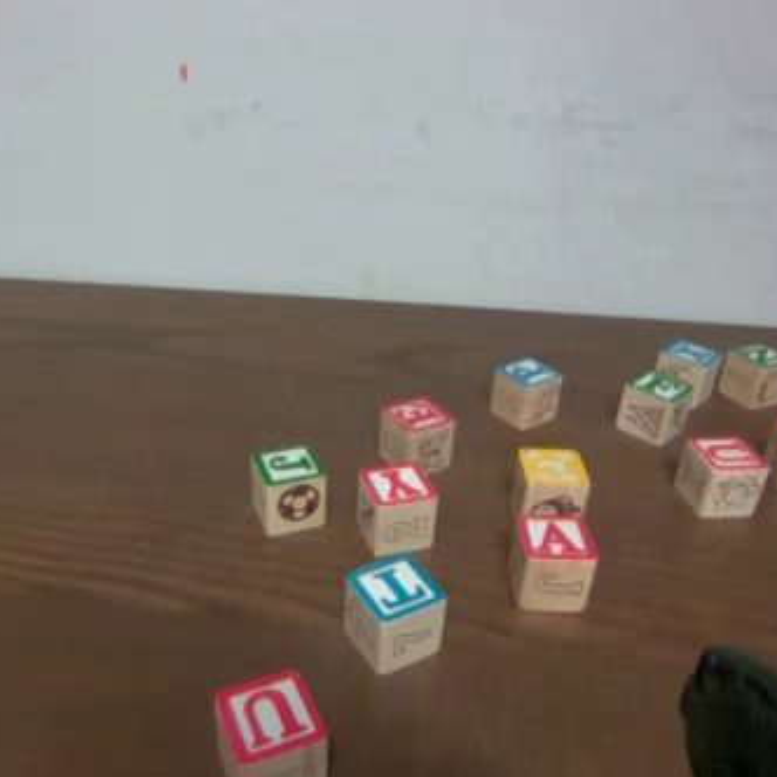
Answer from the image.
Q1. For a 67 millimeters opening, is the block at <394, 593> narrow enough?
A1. Yes

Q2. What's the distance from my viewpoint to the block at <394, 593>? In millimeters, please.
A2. 297

